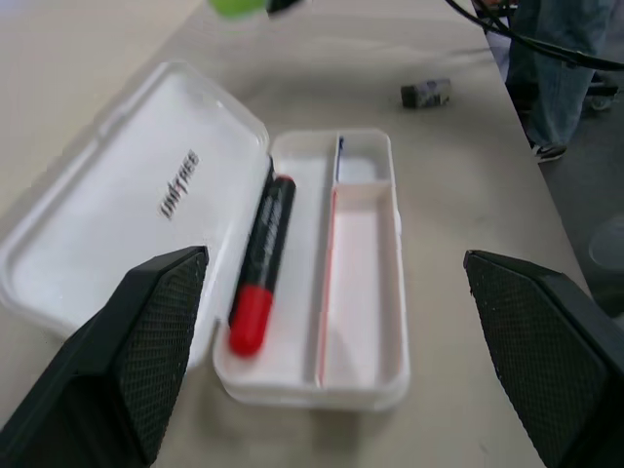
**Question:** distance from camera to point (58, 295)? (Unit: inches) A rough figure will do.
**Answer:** 5in

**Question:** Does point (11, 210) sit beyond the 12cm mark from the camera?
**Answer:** yes

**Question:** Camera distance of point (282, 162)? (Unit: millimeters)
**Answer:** 270mm

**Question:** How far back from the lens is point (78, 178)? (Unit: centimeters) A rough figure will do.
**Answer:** 15cm

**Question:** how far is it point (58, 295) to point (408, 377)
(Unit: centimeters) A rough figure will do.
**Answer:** 13cm

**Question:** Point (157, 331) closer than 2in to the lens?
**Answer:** no

